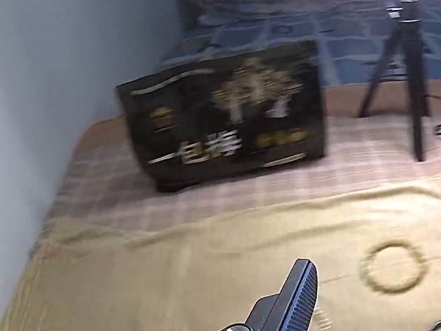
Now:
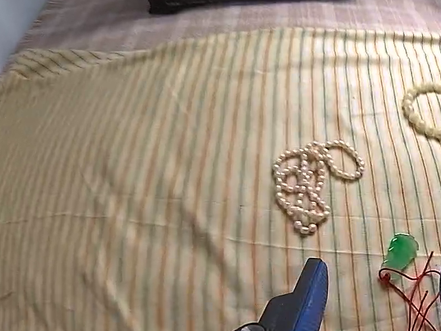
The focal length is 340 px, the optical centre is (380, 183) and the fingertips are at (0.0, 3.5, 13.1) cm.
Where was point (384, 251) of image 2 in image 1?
out of view
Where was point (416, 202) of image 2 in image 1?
out of view
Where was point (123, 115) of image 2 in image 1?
[146, 291]
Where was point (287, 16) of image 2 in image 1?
[265, 190]
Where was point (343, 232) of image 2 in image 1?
out of view
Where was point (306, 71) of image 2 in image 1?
[281, 246]
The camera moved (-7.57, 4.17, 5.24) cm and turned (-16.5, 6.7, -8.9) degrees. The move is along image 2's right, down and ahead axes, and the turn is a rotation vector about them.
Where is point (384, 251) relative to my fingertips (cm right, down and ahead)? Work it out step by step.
Same point in image 1: out of view, so can't triangulate
Depth ~ 19.8 cm
Right of the camera = (x - centre x) * depth / focal length = (384 - 380) * 19.8 / 340 = 0.2 cm
Down from the camera = (y - centre y) * depth / focal length = (251 - 183) * 19.8 / 340 = 4.0 cm
From the fingertips = (right, down, depth) - fingertips = (0.2, 4.0, 19.8) - (0.0, 3.5, 13.1) = (0.2, 0.5, 6.7) cm
Between the fingers? no
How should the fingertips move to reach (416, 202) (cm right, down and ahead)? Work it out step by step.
Same point in image 1: out of view, so can't triangulate
Depth ~ 22.0 cm
Right of the camera = (x - centre x) * depth / focal length = (416 - 380) * 22.0 / 340 = 2.3 cm
Down from the camera = (y - centre y) * depth / focal length = (202 - 183) * 22.0 / 340 = 1.2 cm
From the fingertips = (right, down, depth) - fingertips = (2.3, 1.2, 22.0) - (0.0, 3.5, 13.1) = (2.3, -2.3, 8.9) cm
Between the fingers? no
